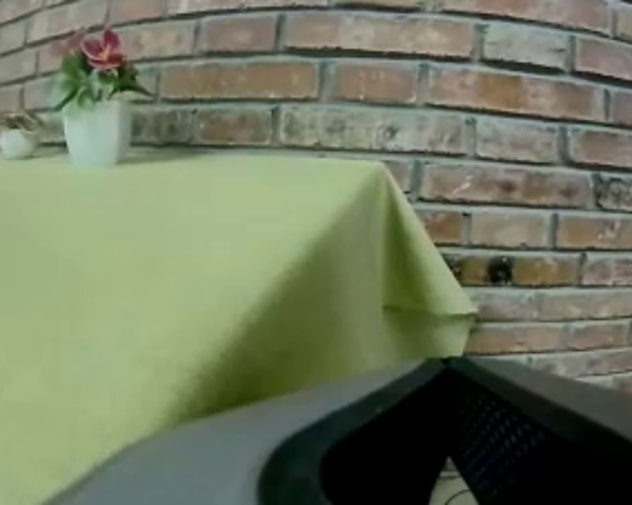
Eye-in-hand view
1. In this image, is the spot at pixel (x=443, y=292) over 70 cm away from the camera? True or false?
False.
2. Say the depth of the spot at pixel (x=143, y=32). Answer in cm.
43.3 cm.
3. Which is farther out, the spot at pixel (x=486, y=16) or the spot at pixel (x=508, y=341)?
The spot at pixel (x=508, y=341).
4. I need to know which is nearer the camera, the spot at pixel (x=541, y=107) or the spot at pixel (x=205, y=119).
The spot at pixel (x=541, y=107).
